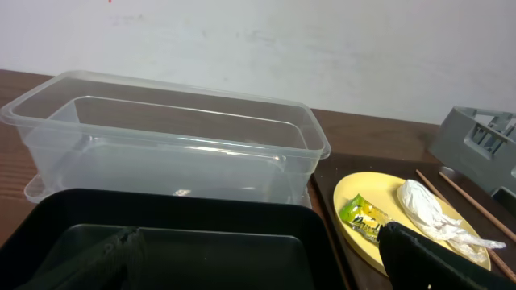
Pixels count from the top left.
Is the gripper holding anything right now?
No, it doesn't appear to be
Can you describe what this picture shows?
A clear plastic container and a black tray sit on a dark wooden table, beside a yellow plate with a wrapper and a crumpled white item on it, with a white wall behind.
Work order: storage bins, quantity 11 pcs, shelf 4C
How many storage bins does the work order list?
11 pcs
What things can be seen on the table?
Clear tub, black tray, yellow plate, wrapper, crumpled white item, chopsticks, grey holder
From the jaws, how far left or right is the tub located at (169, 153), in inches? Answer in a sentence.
The left/right gap between the gripper fingers and the tub located at (169, 153) measures 3.6 inches to the left.
